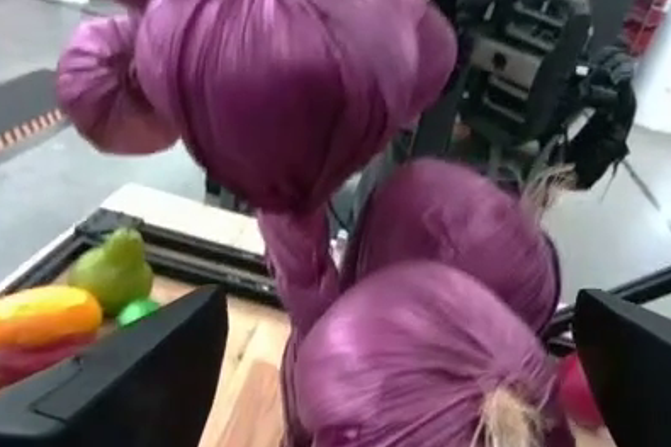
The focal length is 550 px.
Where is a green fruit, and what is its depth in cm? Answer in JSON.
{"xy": [111, 272], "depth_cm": 55.7}
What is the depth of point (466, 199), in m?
0.125
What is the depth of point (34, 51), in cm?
368.3
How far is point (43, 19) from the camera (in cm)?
431.1
